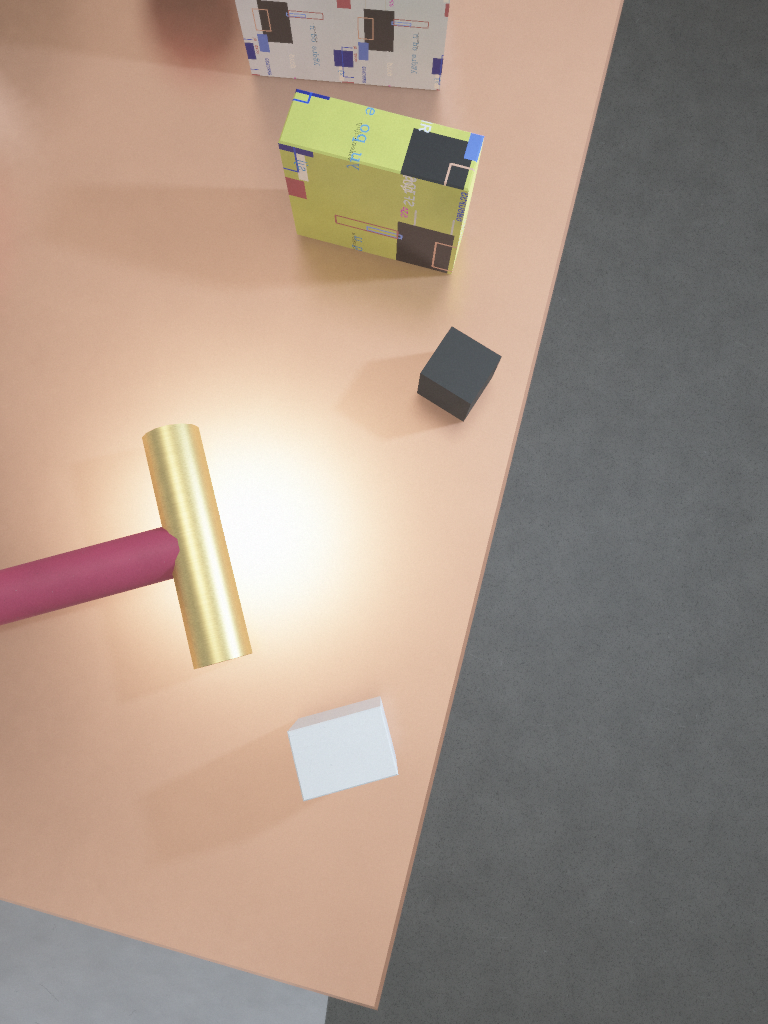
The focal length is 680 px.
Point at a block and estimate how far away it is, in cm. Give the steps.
Position in the image: (342, 748)
Edge pixels: (294, 761), (390, 735)
Size in pixels = √((390 - 294)² + (761 - 735)²) = 99 px
Real size ≈ 4.0 cm
Distance = focal length × real size / size in pixels = 680 × 4.0 / 99 = 27.5 cm
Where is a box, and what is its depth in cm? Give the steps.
Position in the image: (378, 179)
Edge pixels: (281, 158), (468, 205)
Size in pixels = √((468 - 281)² + (205 - 158)²) = 193 px
Real size ≈ 8.5 cm
Distance = focal length × real size / size in pixels = 680 × 8.5 / 193 = 29.9 cm
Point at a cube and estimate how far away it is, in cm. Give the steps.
Position in the image: (457, 373)
Edge pixels: (437, 405), (476, 342)
Size in pixels = √((476 - 437)² + (405 - 342)²) = 74 px
Real size ≈ 3.6 cm
Distance = focal length × real size / size in pixels = 680 × 3.6 / 74 = 33.1 cm
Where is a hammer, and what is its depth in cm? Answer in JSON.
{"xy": [151, 557], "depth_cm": 30.2}
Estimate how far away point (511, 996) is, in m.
1.104
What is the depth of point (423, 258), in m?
0.345
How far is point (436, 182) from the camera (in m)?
0.285
